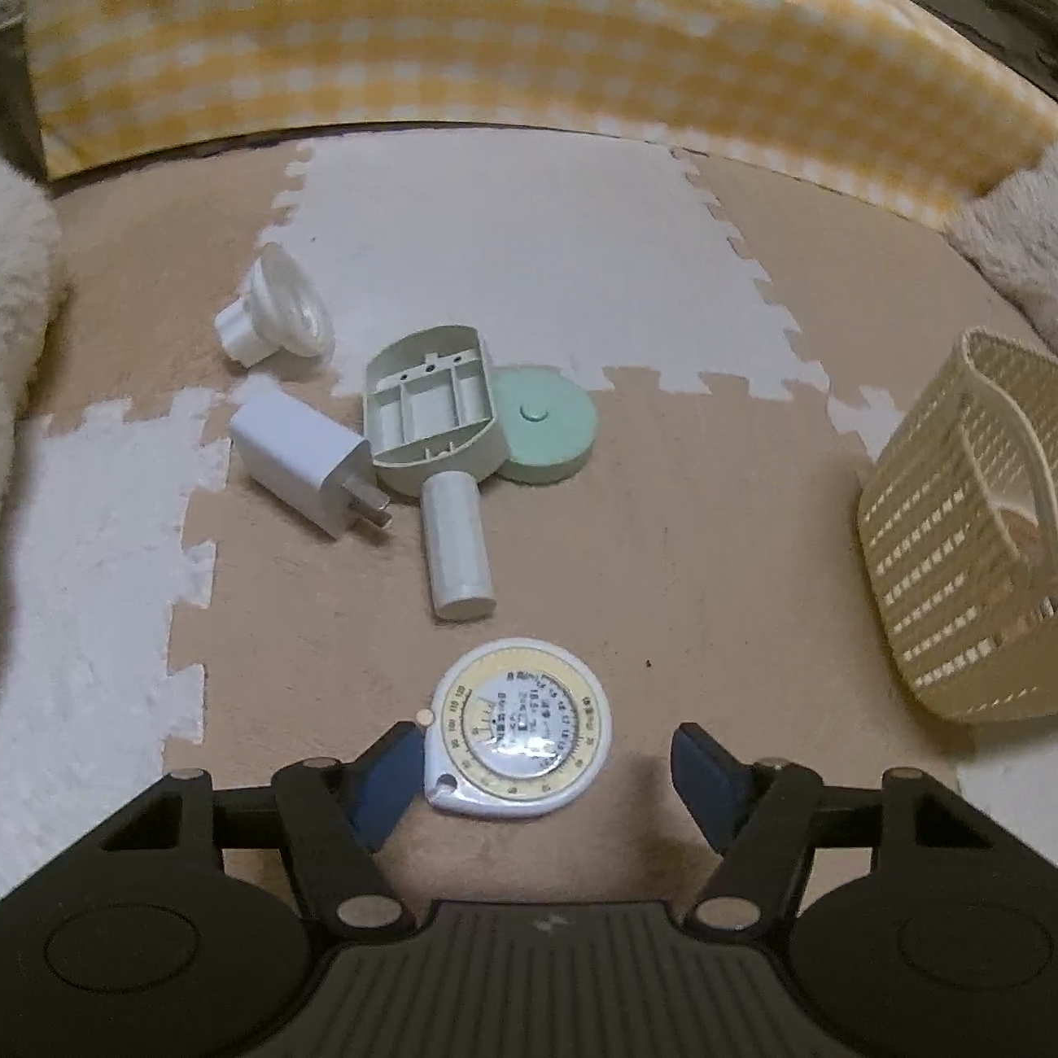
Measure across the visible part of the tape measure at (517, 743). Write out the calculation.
Actual size ~ 5.3 cm
Edges: (515, 818), (521, 638)
Apparent size = sqrt((521 - 515)**2 + (818 - 638)**2) = 180 px
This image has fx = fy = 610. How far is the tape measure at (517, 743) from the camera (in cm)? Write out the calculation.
Depth = focal length * actual size / apparent size = 610 * 5.3 / 180 = 18.0 cm
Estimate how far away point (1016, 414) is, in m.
0.130
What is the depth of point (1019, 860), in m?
0.057
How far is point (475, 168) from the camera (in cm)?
32.9
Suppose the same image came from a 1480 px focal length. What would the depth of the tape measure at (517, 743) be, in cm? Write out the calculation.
Depth = focal length * actual size / apparent size = 1480 * 5.3 / 180 = 43.6 cm
